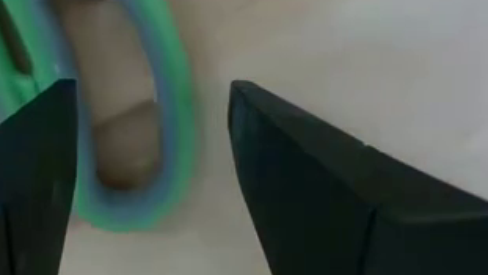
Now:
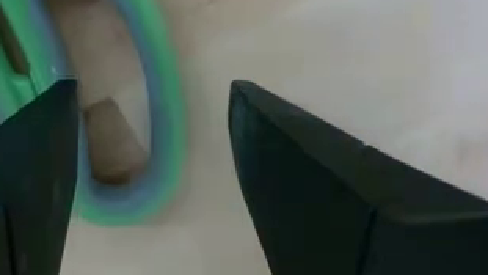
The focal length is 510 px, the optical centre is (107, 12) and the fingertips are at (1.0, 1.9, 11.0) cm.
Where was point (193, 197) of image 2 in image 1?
[202, 202]
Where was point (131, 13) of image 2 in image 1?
[137, 10]
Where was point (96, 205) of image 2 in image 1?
[104, 210]
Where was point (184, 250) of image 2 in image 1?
[192, 256]
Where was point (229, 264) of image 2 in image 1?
[241, 274]
